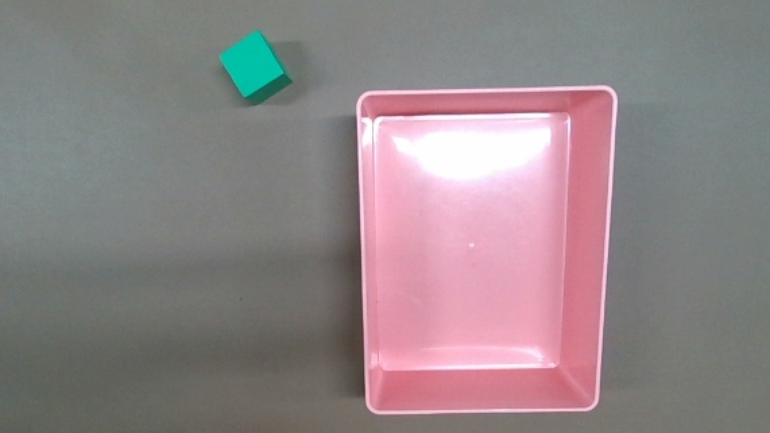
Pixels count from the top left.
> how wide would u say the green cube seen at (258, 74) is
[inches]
approx. 1.9 in
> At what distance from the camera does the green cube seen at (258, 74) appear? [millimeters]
approx. 524 mm
